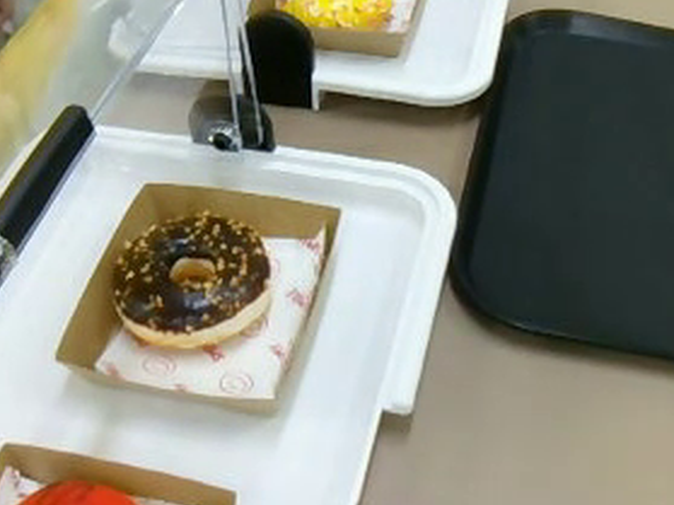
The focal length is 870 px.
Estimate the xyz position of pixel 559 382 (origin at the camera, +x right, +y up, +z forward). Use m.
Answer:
(0.127, -0.074, 0.483)

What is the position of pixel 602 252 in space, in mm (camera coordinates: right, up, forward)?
(172, 1, 547)

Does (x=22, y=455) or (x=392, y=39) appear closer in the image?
(x=22, y=455)

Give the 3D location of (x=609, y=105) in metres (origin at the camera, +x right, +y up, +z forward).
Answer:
(0.210, 0.117, 0.647)

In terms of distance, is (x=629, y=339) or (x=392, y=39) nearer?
(x=629, y=339)

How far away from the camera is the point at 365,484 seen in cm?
44.6

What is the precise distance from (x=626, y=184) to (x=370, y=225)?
7.36 inches

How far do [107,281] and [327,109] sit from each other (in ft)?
0.758

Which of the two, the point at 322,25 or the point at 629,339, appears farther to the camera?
the point at 322,25

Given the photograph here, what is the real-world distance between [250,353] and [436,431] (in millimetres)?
115

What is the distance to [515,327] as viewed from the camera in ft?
1.659

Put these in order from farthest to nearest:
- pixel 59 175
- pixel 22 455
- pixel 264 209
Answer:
pixel 264 209, pixel 22 455, pixel 59 175

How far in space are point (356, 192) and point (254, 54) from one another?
0.145 m

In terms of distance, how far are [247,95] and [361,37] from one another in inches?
6.76

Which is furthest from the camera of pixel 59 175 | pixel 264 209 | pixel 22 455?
pixel 264 209

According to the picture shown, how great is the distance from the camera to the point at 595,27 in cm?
70.7

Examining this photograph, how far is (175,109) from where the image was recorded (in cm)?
66.2

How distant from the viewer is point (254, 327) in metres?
0.506

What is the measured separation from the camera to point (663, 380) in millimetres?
481

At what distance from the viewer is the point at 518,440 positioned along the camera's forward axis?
45.9 centimetres

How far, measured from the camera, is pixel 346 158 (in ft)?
1.894

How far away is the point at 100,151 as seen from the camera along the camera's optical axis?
23.87 inches

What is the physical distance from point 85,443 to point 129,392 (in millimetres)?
39
